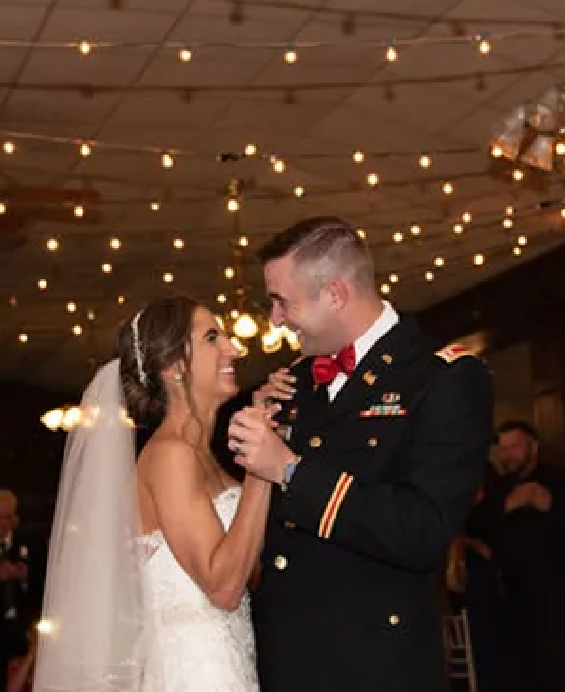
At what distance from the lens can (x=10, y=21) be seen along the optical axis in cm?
709

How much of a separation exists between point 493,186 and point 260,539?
7.03m

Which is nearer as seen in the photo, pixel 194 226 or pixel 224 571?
pixel 224 571

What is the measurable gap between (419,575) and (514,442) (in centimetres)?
441

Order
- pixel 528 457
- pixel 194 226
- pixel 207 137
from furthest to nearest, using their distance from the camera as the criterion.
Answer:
pixel 194 226 → pixel 207 137 → pixel 528 457

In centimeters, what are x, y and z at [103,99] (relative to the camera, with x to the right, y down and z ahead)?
(-84, -116, 816)

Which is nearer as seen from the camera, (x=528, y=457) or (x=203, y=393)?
(x=203, y=393)

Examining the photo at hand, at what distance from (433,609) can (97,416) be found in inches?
30.9

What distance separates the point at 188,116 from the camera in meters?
8.43

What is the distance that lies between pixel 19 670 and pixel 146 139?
8.84ft

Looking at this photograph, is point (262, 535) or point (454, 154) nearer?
point (262, 535)

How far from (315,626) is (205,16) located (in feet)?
15.6

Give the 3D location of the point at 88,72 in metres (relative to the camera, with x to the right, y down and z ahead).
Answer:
(-0.87, -1.22, 7.77)

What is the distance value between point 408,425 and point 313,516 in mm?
222

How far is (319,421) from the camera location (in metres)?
2.81

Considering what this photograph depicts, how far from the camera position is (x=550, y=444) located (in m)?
12.1

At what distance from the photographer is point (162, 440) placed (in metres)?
3.06

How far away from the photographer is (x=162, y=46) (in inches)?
293

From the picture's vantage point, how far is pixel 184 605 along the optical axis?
3.05m

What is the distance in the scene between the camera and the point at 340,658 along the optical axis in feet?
8.79

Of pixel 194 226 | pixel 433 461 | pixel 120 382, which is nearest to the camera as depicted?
pixel 433 461

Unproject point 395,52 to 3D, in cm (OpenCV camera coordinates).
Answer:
(48, -124, 741)

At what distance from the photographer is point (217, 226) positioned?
1065cm
